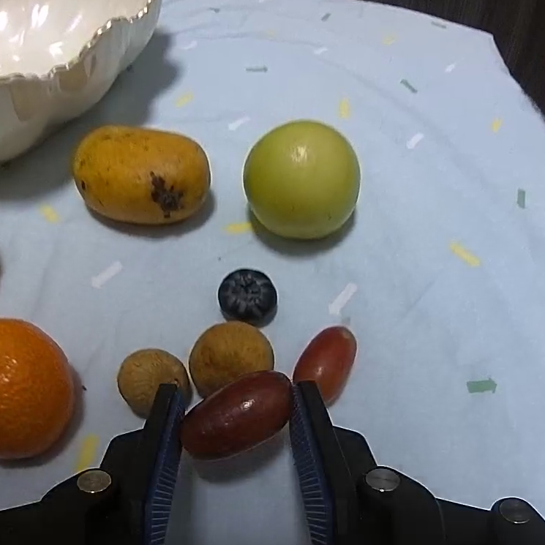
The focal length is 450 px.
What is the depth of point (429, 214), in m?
0.191
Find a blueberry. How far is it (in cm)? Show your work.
Position in the image: (247, 296)
Edges: (218, 289), (277, 302)
Span in the image = sqrt((277 - 218)**2 + (302 - 289)**2) = 60 px
Physical span ~ 2.2 cm
Depth = focal length * physical span / span in the image = 450 * 2.2 / 60 = 16.5 cm
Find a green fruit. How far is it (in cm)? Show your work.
Position in the image: (300, 177)
Edges: (301, 121), (301, 238)
Span in the image = 238 - 121 = 117 px
Physical span ~ 4.6 cm
Depth = focal length * physical span / span in the image = 450 * 4.6 / 117 = 17.7 cm
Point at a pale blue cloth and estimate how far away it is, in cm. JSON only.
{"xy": [475, 260], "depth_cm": 17.4}
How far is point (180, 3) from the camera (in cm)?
34.8
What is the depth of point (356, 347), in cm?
15.0
